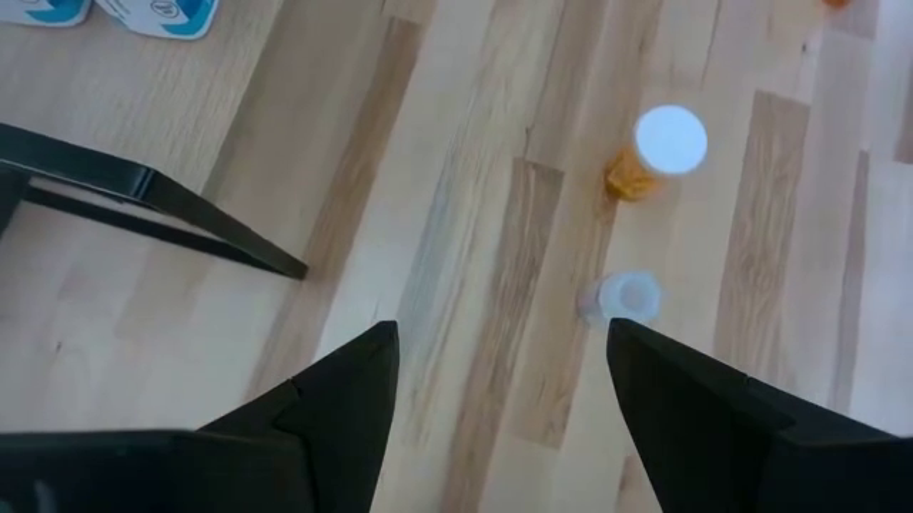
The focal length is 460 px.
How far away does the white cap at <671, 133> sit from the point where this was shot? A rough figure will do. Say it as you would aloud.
Twenty-eight centimetres
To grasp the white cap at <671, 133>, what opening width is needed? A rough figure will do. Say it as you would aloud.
Four centimetres
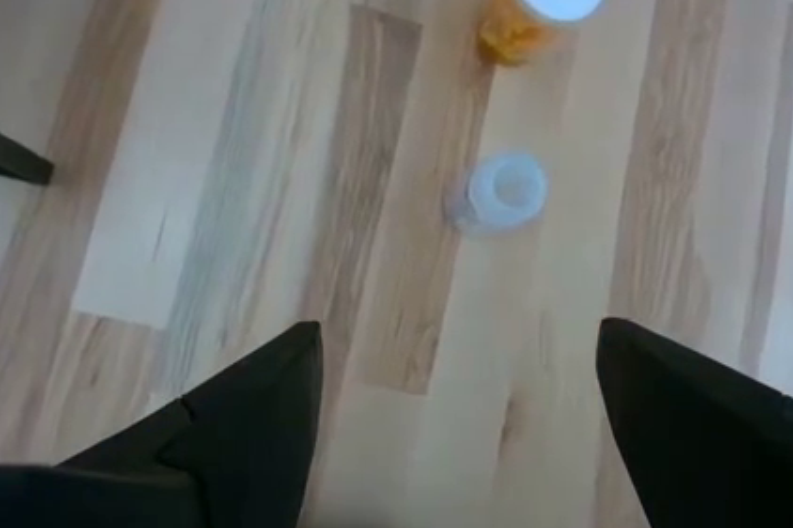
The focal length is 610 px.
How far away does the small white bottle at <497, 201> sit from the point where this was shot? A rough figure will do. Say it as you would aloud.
Twenty-six centimetres
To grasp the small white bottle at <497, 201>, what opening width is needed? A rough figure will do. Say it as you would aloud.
Three centimetres
